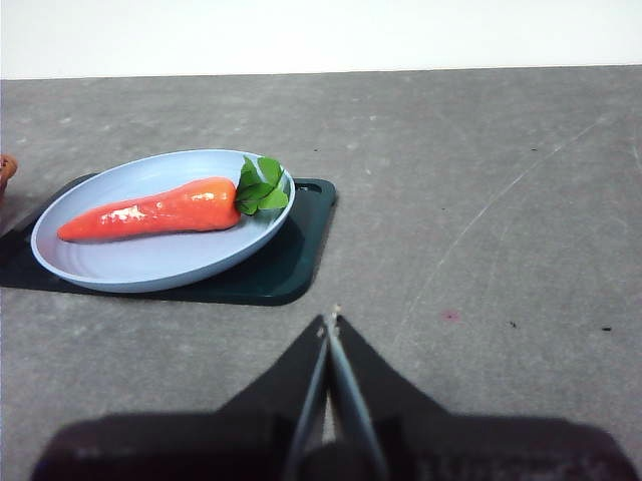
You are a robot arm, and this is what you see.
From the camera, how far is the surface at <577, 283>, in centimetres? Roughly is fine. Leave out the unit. 30
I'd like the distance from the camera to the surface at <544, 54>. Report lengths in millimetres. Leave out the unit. 657
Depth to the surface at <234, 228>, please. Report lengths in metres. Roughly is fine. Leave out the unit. 0.36
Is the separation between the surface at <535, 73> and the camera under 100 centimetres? yes
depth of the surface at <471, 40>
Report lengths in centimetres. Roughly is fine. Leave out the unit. 66
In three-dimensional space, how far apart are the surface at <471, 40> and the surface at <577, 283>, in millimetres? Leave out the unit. 486
